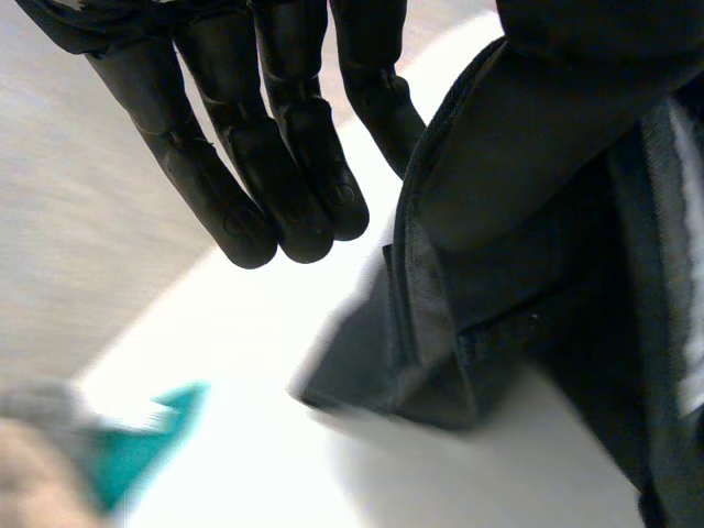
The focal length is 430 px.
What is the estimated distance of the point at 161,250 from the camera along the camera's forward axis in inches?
24.29

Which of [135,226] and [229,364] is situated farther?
[135,226]

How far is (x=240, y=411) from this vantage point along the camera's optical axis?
0.280m

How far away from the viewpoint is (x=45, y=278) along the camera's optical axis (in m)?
0.540

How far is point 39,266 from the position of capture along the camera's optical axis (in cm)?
53.5

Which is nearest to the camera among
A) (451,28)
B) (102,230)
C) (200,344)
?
(200,344)

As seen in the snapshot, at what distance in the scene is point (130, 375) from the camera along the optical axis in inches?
17.49

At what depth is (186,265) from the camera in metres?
0.638

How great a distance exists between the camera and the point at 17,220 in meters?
0.518

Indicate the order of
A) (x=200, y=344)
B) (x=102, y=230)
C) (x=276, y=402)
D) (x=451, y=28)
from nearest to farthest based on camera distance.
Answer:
(x=276, y=402) → (x=200, y=344) → (x=102, y=230) → (x=451, y=28)

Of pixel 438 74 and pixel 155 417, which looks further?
pixel 438 74

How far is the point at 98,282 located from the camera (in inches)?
22.64

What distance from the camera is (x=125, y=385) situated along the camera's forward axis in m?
0.429

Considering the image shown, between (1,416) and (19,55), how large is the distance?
420 millimetres

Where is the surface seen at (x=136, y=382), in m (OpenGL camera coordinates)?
(-0.212, -0.112, -0.421)

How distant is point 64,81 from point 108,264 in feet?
0.764

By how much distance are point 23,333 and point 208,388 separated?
0.364 metres

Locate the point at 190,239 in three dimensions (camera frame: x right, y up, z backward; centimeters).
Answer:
(-24.1, 4.2, -64.0)

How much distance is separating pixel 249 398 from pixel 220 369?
0.210ft

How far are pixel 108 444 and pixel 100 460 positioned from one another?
13 millimetres

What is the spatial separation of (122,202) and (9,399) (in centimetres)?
31.6

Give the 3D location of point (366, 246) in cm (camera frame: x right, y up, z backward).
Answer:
(1.1, 1.7, -35.0)

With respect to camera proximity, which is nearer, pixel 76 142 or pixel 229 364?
pixel 229 364
